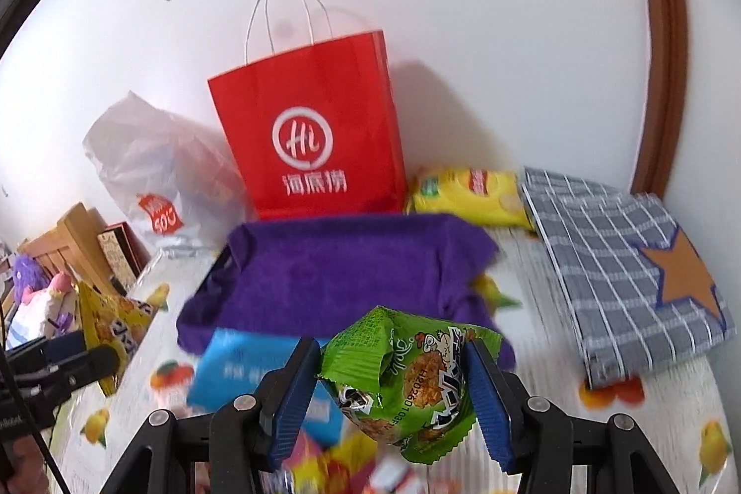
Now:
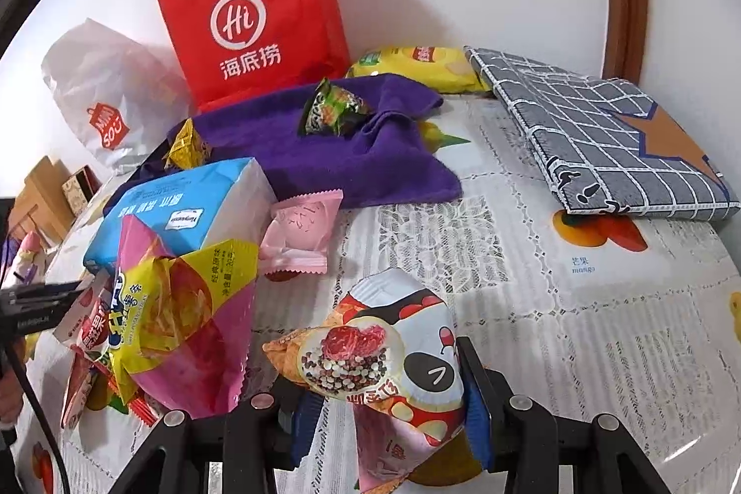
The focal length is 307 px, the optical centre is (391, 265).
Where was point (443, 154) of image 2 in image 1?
[501, 319]
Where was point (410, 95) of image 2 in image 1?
[470, 243]
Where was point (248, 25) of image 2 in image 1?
[313, 147]
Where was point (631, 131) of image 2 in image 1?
[652, 272]
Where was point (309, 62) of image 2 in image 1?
[375, 194]
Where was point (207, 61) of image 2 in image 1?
[268, 172]
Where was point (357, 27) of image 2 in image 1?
[413, 141]
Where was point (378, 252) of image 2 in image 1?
hidden
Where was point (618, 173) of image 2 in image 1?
[634, 341]
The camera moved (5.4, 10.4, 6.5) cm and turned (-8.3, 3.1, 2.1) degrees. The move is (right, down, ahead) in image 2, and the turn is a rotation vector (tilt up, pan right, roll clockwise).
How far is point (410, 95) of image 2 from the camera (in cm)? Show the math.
In image 1: (470, 243)
Lens distortion: too large to triangulate
Estimated depth ≈ 28.8 cm
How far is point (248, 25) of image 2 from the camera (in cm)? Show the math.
In image 1: (313, 147)
Lens distortion: too large to triangulate
Estimated depth ≈ 26.0 cm
